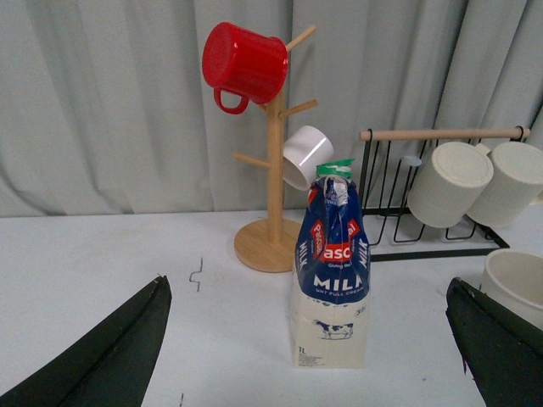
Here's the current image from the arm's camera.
Q1. Is the cup at (243, 63) at a distance of less than 5 inches from the tips of the gripper fingers? (yes/no)
A1. No

Q2. How far to go forward till I'm level with the green cap in inches?
A2. 7 inches

Q3. Where is the green cap left-right relative to the gripper fingers, and how far in inches?
A3. 2 inches right

